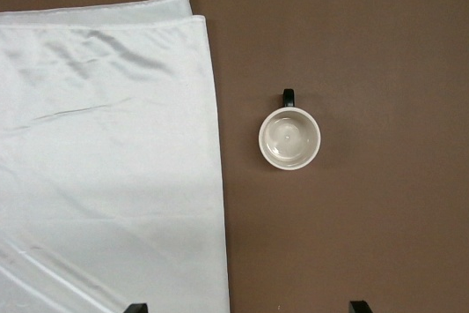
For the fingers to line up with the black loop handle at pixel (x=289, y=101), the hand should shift 0.041 m to the right.
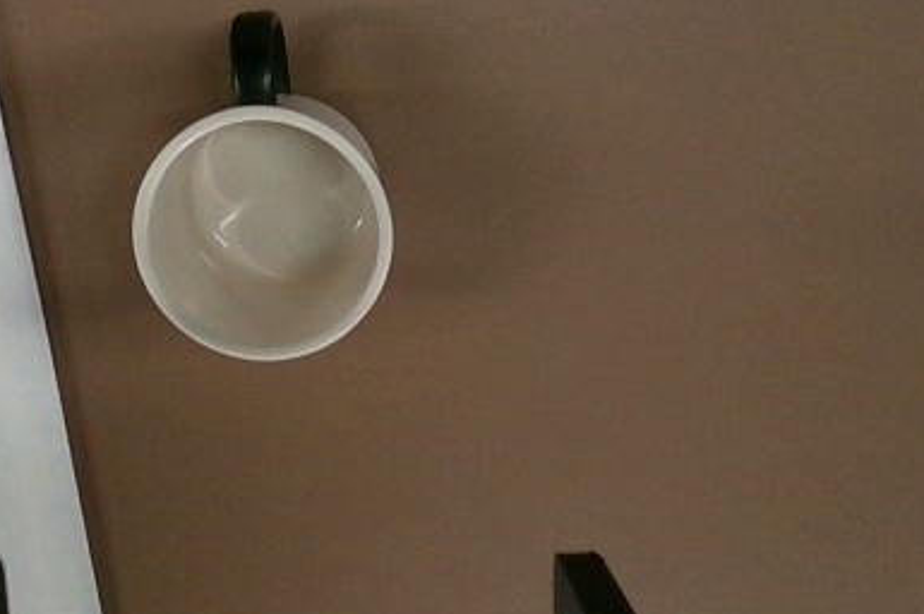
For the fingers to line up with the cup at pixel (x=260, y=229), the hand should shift 0.025 m to the left.
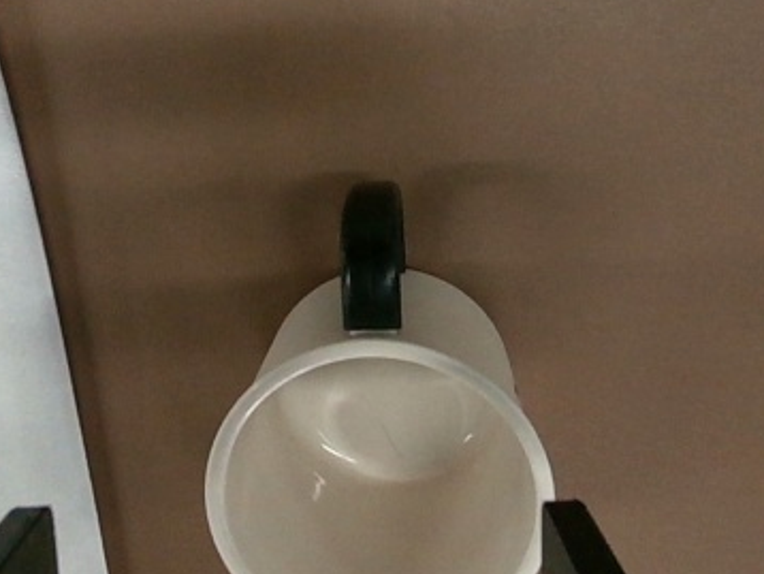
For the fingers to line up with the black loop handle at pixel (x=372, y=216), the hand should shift 0.016 m to the right.
